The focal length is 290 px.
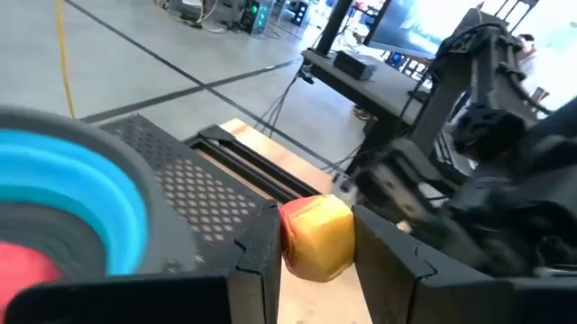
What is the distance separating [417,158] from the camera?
198 mm

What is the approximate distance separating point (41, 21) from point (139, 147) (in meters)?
3.141

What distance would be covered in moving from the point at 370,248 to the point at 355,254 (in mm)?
13

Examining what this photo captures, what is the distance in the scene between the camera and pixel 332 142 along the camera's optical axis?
2833mm

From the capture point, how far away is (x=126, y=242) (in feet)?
0.645

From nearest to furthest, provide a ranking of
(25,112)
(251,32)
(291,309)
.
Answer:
(25,112) < (291,309) < (251,32)

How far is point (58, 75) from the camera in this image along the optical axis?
2014mm

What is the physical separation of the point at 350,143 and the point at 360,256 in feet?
9.674

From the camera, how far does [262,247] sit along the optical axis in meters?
0.072

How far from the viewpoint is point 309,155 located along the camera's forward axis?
2502mm

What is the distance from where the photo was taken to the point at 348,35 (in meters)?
1.015

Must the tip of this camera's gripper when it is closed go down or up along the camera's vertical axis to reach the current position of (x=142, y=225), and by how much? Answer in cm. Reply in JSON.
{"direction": "down", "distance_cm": 2.1}

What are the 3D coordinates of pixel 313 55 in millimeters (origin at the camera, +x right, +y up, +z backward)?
(80, 388, -1030)

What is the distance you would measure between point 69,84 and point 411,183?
2.463m

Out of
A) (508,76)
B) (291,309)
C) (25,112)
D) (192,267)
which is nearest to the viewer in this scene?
(192,267)

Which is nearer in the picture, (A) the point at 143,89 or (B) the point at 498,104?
(B) the point at 498,104

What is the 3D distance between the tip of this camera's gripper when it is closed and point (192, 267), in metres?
0.100

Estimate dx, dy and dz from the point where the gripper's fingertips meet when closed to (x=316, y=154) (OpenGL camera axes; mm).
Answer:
(217, 111, -2438)

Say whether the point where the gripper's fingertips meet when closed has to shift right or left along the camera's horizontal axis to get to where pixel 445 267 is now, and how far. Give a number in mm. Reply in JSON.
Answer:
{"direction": "right", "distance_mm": 23}

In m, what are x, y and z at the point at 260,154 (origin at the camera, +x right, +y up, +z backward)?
(-0.068, 0.024, -0.650)

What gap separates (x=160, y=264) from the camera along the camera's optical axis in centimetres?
16.2

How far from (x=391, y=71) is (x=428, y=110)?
88.8 centimetres

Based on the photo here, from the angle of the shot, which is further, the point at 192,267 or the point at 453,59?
the point at 453,59

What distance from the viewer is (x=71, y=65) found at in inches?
85.28

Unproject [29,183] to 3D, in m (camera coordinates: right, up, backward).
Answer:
(-0.198, -0.014, -0.219)

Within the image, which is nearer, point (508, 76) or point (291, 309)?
point (508, 76)

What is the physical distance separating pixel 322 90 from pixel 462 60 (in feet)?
11.525
